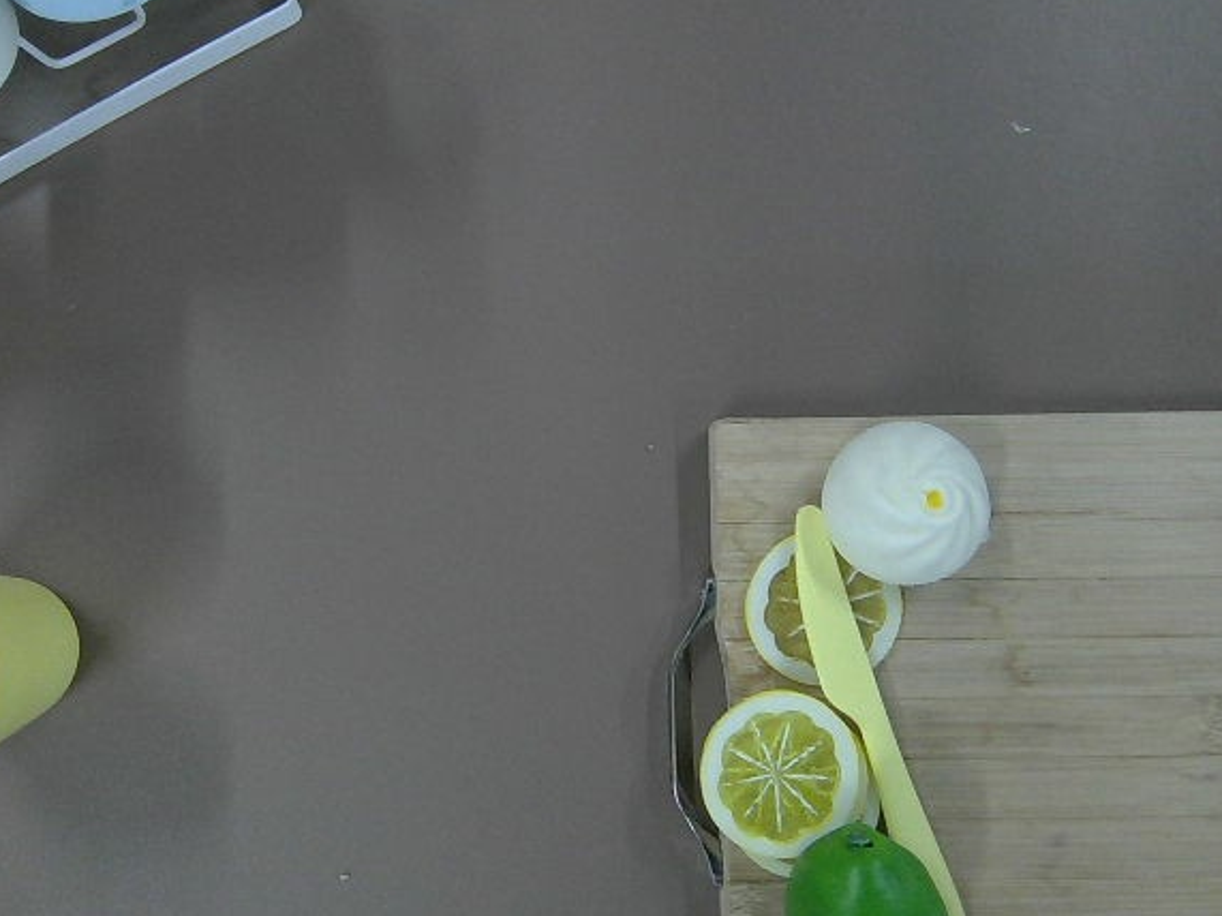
**Question:** If we cropped this photo down to only its right half, would the bun still be in it?
**Answer:** yes

**Question:** Would tapping the bun from the left move it closer to the middle of the image?
**Answer:** no

